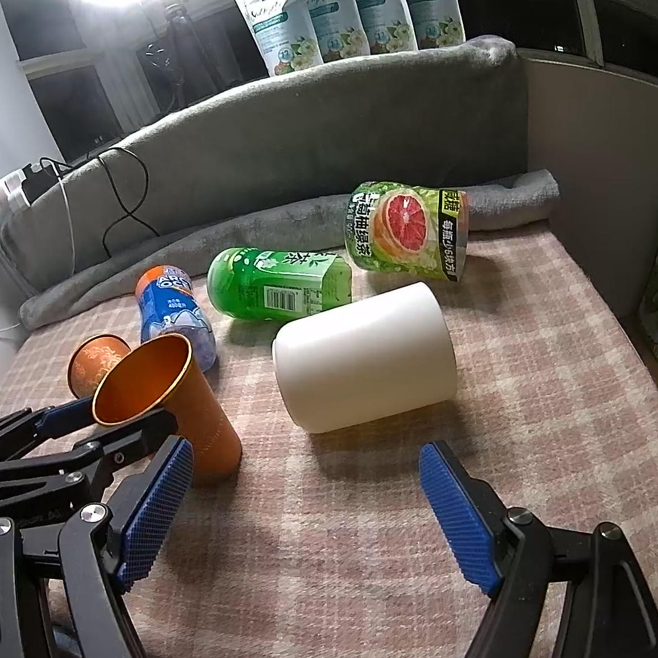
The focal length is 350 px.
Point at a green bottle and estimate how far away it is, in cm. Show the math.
Pixel: (251, 284)
Endpoints: (207, 281), (350, 290)
Size in pixels = √((350 − 207)² + (290 − 281)²) = 143 px
Real size ≈ 12.2 cm
Depth = focal length × real size ÷ size in pixels = 350 × 12.2 ÷ 143 = 29.9 cm
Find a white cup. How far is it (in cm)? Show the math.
Pixel: (379, 356)
Endpoints: (279, 388), (449, 335)
Size in pixels = √((449 − 279)² + (388 − 335)²) = 178 px
Real size ≈ 9.3 cm
Depth = focal length × real size ÷ size in pixels = 350 × 9.3 ÷ 178 = 18.3 cm
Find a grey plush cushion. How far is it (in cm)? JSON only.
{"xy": [442, 116], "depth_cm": 29.1}
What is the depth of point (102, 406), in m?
0.18
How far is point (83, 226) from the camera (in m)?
0.43
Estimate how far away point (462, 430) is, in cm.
19.2
